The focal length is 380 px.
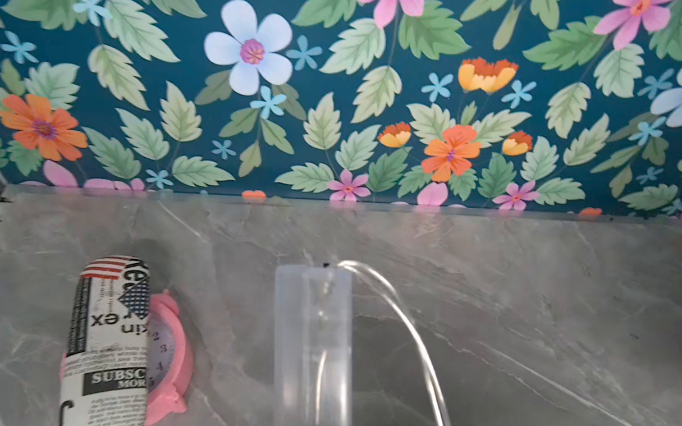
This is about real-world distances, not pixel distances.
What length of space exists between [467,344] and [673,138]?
370 millimetres

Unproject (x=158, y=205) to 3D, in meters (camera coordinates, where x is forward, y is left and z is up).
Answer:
(0.476, 0.238, 0.008)

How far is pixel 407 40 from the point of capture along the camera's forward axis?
394 millimetres

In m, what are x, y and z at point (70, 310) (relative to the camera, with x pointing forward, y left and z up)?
(0.374, 0.285, -0.096)

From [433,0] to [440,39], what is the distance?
37 millimetres

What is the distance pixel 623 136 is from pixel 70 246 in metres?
0.685

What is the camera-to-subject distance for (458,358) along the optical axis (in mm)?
411

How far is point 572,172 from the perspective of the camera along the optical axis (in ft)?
1.767

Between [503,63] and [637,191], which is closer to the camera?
[503,63]

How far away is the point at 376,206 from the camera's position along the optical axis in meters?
0.539

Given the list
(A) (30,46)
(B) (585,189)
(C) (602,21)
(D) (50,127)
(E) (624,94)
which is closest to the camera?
(A) (30,46)

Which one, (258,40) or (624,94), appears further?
(624,94)

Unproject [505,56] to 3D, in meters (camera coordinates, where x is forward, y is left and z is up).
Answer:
(0.413, -0.169, 0.151)

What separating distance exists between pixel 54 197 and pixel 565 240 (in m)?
0.687

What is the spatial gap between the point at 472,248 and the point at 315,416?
46.9 centimetres

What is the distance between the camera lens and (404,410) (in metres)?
0.367

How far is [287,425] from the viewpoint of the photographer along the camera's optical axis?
83mm

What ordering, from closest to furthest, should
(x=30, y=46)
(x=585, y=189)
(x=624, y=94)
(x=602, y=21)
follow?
(x=30, y=46) → (x=602, y=21) → (x=624, y=94) → (x=585, y=189)

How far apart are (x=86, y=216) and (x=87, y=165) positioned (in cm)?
6.4

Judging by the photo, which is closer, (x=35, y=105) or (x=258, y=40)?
(x=258, y=40)

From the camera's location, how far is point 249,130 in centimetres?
45.3

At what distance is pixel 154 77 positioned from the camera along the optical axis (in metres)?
0.397

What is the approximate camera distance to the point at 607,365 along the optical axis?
0.437 metres
